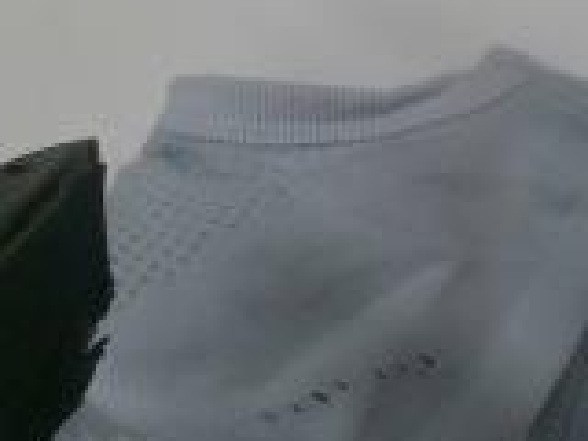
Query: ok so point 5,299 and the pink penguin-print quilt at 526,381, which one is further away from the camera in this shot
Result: I don't see the pink penguin-print quilt anywhere in the frame.
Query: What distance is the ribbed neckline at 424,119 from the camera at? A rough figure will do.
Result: About 0.18 m.
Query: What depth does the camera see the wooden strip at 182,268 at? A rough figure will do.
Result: I don't see the wooden strip anywhere in the frame.
